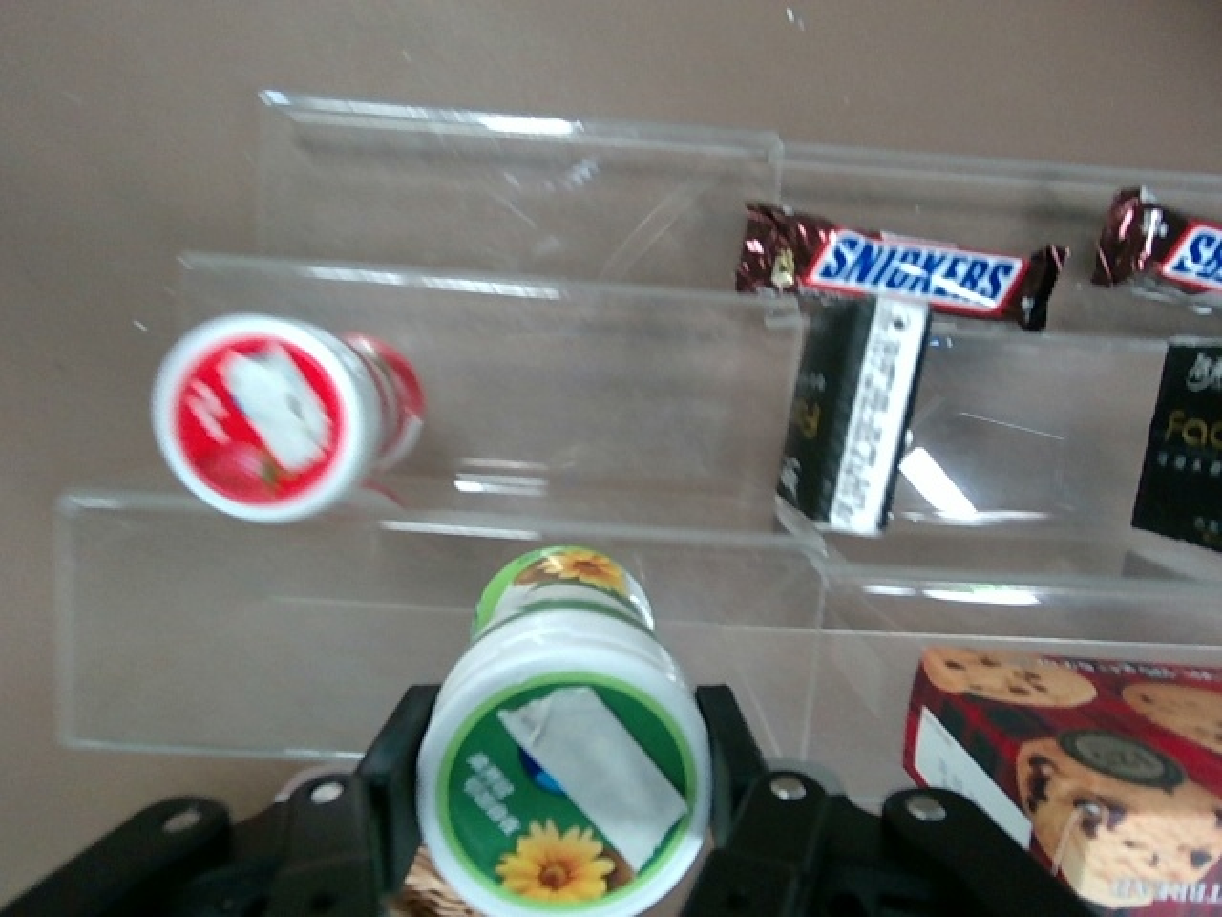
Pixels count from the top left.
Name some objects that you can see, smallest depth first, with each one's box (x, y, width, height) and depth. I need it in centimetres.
red cookie box: [903, 648, 319, 269], 16.4 cm
black chocolate box: [1132, 338, 90, 212], 26.7 cm
Snickers bar: [737, 204, 330, 127], 32.1 cm
Snickers bar: [1092, 187, 130, 121], 32.4 cm
clear acrylic display rack: [57, 94, 1165, 708], 35.9 cm

